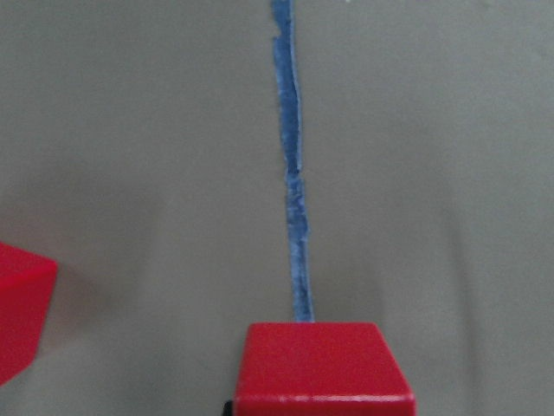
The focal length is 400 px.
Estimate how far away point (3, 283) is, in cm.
14.1
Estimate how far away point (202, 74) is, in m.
0.17
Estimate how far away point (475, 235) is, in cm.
16.7
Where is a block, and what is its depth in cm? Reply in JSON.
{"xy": [325, 368], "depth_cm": 11.7}
